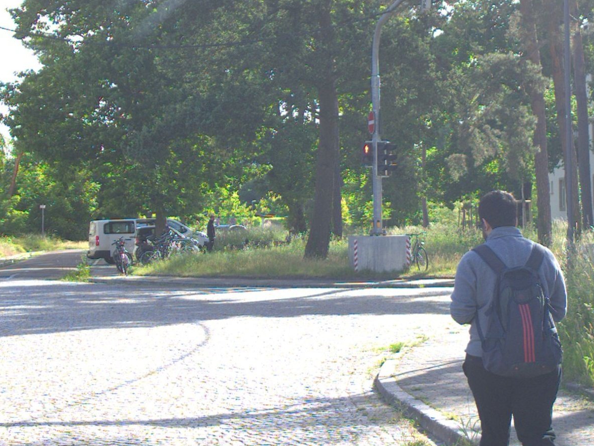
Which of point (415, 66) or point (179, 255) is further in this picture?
point (179, 255)

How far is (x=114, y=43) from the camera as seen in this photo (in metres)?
61.2

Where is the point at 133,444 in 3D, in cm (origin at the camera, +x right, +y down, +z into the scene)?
(-115, 155, 1216)

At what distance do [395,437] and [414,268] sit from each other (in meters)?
31.1

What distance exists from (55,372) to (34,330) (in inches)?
301

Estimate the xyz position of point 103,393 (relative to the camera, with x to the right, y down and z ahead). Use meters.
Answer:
(-1.75, 1.53, 15.65)

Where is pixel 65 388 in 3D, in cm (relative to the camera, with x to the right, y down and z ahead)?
(-219, 156, 1631)

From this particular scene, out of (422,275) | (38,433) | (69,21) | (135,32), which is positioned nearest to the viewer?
(38,433)

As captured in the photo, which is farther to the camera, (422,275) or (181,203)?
(181,203)

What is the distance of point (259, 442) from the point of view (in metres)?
12.3

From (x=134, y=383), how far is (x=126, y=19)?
4666 centimetres

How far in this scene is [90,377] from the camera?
56.9 ft

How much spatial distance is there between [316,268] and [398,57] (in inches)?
242

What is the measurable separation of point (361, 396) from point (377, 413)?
159 centimetres

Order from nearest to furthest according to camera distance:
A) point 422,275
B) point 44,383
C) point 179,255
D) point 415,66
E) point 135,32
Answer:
point 44,383 < point 422,275 < point 415,66 < point 179,255 < point 135,32

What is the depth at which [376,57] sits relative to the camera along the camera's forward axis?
47.1 metres

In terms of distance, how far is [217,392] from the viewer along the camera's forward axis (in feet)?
52.5

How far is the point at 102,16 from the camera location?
2517 inches

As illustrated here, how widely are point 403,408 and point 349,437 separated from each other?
2.04 m

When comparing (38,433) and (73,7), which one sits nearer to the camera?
(38,433)

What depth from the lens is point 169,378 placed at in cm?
1732

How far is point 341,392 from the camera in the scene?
53.6ft

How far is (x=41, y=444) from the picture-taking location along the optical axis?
12.3 meters
